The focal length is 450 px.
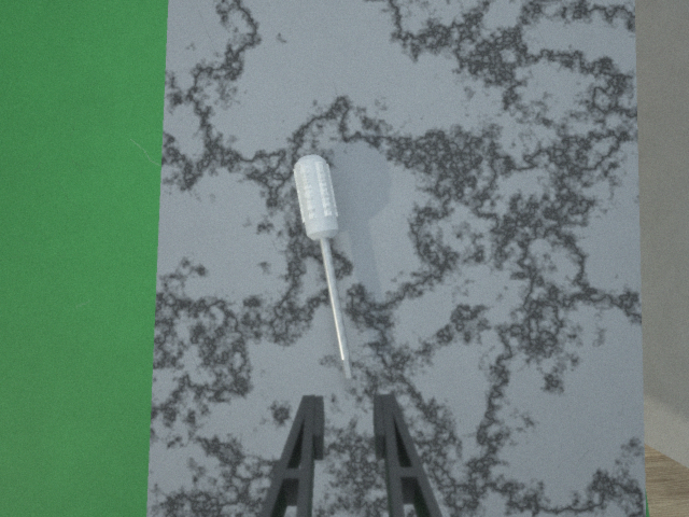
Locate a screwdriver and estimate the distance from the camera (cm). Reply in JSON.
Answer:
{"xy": [323, 228], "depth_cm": 22.9}

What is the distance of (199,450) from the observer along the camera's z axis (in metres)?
0.24

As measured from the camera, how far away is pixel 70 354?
0.25m

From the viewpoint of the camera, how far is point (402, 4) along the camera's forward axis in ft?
0.83

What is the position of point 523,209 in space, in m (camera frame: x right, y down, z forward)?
(0.097, -0.026, 0.242)

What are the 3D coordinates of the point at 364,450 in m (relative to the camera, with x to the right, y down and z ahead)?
(0.011, 0.102, 0.238)

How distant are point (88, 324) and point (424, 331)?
18.5 centimetres

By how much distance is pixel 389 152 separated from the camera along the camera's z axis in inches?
9.74

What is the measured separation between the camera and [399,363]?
240mm

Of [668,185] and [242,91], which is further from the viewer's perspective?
[668,185]

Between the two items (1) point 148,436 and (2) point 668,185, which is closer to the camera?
(1) point 148,436

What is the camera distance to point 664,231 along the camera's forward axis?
2.384 feet

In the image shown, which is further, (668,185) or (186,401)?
(668,185)

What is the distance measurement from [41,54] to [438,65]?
0.23m

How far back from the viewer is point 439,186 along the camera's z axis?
0.24m

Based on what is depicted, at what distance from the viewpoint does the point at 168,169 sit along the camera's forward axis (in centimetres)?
25.2

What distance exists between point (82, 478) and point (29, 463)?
0.03 m

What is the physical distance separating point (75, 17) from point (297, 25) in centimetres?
13.0
